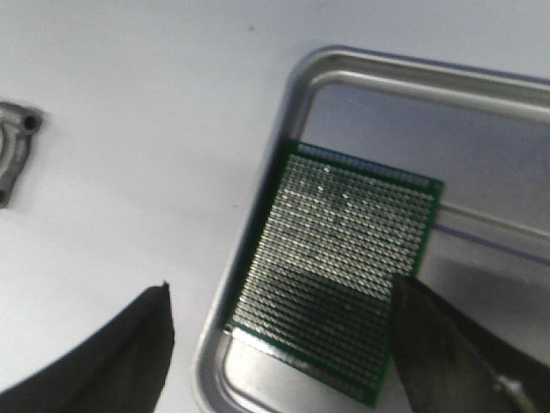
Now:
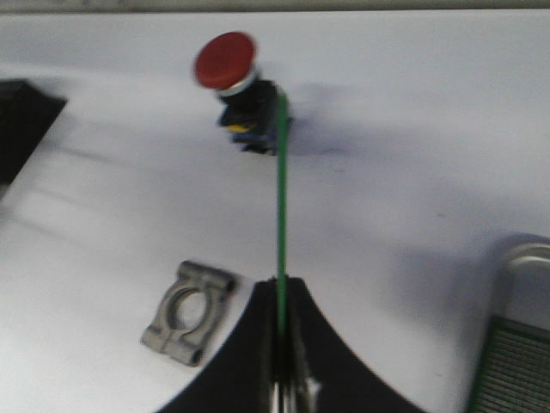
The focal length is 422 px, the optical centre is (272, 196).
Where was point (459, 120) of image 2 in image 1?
out of view
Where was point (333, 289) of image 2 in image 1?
[138, 121]
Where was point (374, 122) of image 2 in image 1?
out of view
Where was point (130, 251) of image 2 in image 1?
out of view
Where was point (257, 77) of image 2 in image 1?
out of view
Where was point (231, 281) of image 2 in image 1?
[31, 118]
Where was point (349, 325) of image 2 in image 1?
[149, 158]
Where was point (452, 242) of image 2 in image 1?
[261, 60]
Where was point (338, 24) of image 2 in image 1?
out of view
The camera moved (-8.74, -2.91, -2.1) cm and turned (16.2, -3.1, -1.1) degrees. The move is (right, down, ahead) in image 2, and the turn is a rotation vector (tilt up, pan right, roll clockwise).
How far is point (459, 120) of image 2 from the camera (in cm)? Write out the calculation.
In image 1: out of view, so can't triangulate
Estimated depth ≈ 25.3 cm
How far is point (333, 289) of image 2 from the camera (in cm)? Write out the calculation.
In image 1: (138, 121)
Lens distortion: small
Without the rotation = (138, 121) rotated by (-16.2, 3.1, 1.1) degrees = (164, 239)
Parallax in x = 164 - 333 = -169 px
Pixels from centre = 164 - 272 = -108 px
Depth = (focal length × move right - pixels from centre × move ahead) / parallax = (422 × (-8.74) - (-108) × (-2.1)) / (-169) = (-3688.28 - 226.8) / (-169) = -3915.08 / (-169) = 23.2 cm
